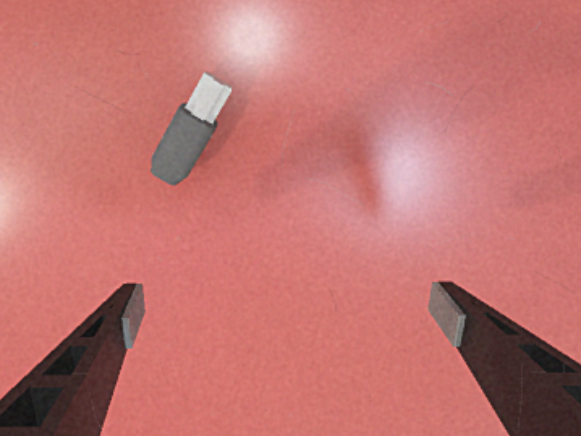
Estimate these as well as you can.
To be in line with the plug located at 190,130, the fingertips should slide 0.03 m left.
To land the fingertips on the spot at pixel 355,222, translate the gripper 0.03 m right, 0.01 m up and 0.04 m forward.
Along the gripper's pointing direction, the plug located at 190,130 lies ahead of the fingertips by 0.03 m.
